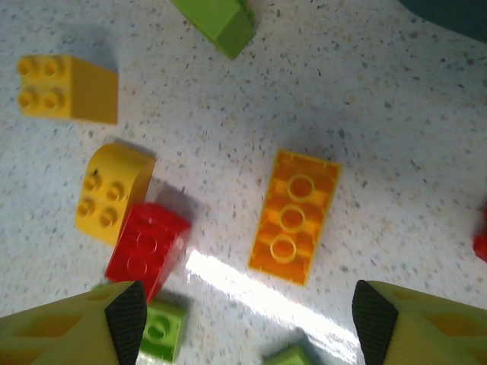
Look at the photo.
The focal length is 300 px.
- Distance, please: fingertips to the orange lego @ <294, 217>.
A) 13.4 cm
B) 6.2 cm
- B)
